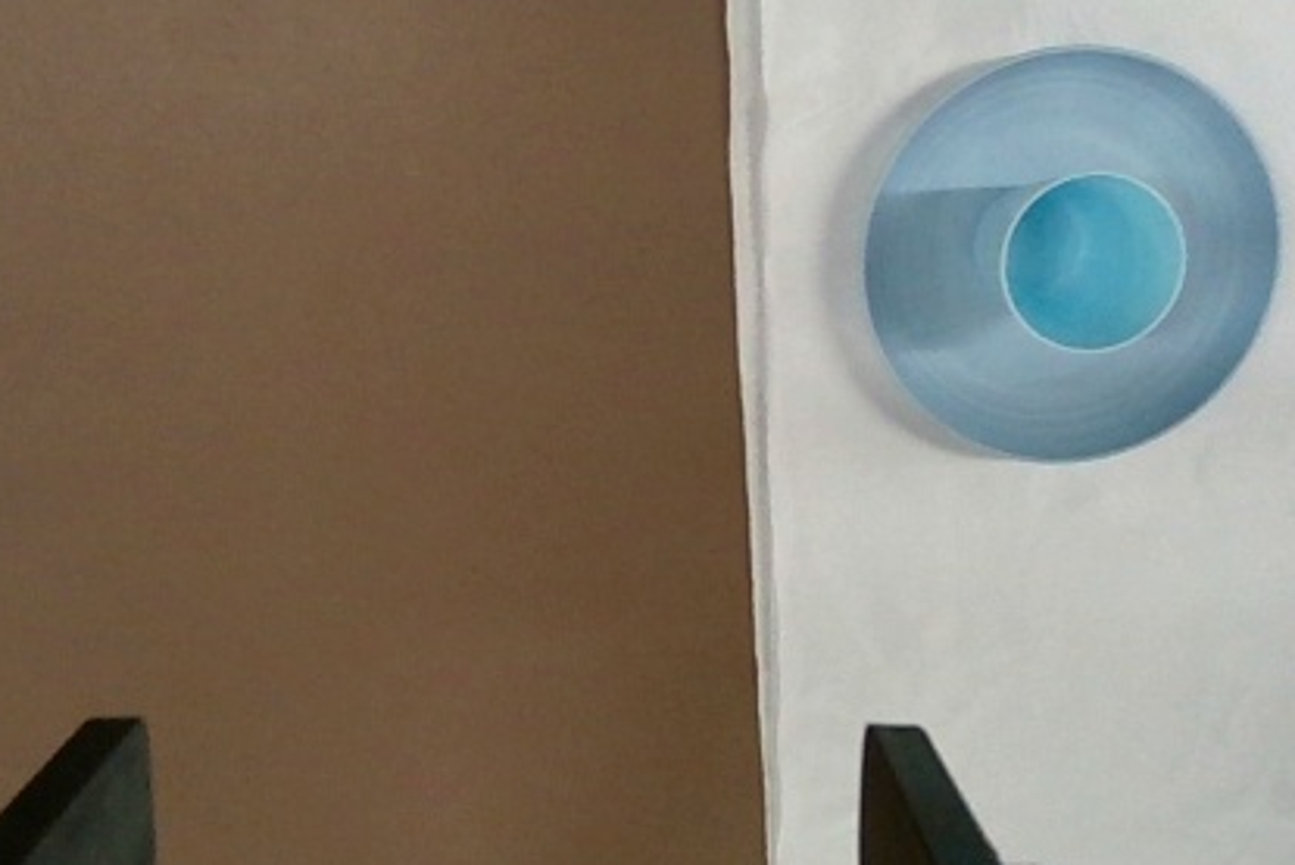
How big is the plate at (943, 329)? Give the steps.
Actual span ≈ 19.8 cm
Opposite edges: (862, 254), (1277, 254)
Apparent span = 1277 - 862 = 415 px
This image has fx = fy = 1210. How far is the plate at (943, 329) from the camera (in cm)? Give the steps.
Distance from the camera = focal length × actual span / apparent span = 1210 × 19.8 / 415 = 57.7 cm
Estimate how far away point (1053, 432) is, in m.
0.593
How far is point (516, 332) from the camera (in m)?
0.607
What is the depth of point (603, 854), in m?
0.655
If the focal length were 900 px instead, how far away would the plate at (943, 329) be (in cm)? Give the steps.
Distance from the camera = focal length × actual span / apparent span = 900 × 19.8 / 415 = 42.9 cm
